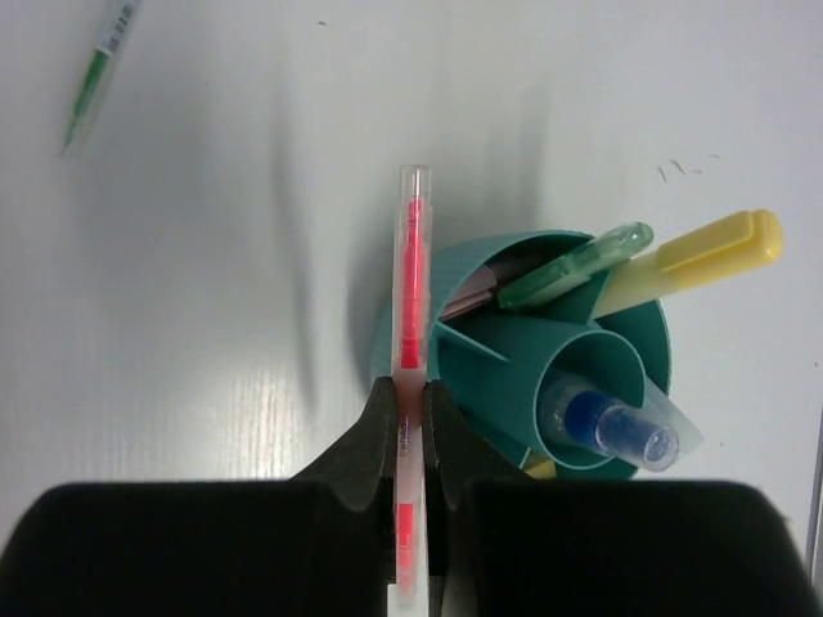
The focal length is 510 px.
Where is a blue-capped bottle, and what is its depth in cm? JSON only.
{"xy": [581, 417], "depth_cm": 21.1}
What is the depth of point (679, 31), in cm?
36.9
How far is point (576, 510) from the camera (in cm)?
3.2
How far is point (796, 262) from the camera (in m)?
0.447
